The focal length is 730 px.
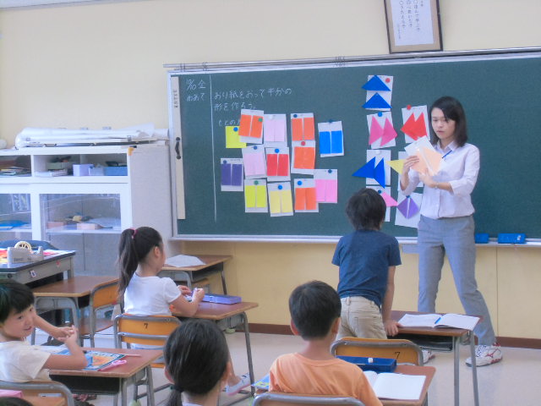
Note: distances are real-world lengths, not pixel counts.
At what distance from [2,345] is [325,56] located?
3322 mm

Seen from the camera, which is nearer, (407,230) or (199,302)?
(199,302)

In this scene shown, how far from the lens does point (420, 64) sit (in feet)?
16.4

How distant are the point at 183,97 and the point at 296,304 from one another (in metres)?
3.45

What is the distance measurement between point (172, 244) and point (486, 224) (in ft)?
7.77

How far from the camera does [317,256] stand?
18.1 ft

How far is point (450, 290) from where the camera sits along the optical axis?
519 centimetres

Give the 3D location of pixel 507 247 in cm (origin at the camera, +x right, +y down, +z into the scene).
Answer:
(162, 30, 502)

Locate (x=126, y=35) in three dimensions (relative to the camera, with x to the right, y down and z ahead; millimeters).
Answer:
(-1150, -1332, 5852)

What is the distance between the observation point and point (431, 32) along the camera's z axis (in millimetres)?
4938

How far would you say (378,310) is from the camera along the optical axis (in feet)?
11.1

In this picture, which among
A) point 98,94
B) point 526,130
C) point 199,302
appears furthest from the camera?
point 98,94

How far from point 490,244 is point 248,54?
223 centimetres

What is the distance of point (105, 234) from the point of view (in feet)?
19.2

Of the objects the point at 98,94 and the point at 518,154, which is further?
the point at 98,94

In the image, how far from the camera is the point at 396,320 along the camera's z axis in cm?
342

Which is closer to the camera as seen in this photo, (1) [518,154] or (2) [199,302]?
(2) [199,302]

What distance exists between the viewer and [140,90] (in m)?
5.85

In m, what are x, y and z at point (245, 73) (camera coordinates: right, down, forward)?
(-0.18, -0.96, 5.43)

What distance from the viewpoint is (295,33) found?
538cm

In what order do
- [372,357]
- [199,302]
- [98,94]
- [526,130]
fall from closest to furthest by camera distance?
[372,357], [199,302], [526,130], [98,94]

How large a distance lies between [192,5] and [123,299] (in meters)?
2.61

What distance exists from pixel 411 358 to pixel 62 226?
3588mm
